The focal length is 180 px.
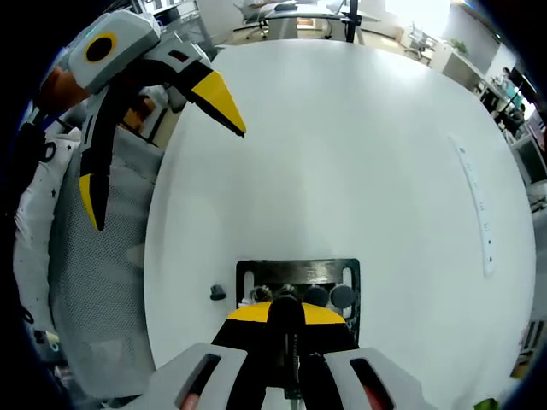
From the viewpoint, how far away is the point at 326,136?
244mm

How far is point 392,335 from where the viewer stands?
6.38 inches

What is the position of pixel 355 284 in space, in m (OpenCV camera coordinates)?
(0.082, 0.074, 0.183)

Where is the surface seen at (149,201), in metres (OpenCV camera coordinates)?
(-0.231, -0.029, 0.257)

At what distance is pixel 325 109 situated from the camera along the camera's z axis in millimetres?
261

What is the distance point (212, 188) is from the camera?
0.764 feet

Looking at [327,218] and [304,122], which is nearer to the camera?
[327,218]

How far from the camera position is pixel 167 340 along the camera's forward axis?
17.7 cm

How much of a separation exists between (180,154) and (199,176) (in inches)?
2.77

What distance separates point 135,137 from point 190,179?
144mm

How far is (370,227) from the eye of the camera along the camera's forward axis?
20.3 cm

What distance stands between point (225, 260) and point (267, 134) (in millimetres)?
188

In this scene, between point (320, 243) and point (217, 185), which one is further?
point (217, 185)

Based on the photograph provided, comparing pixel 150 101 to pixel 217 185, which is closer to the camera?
pixel 217 185

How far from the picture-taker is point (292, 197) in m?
0.220

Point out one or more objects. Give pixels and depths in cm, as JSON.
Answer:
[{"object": "dark rubber stopper", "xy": [286, 309], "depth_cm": 10.6}]

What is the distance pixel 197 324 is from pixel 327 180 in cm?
25.1

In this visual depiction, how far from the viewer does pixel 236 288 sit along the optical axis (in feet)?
0.629
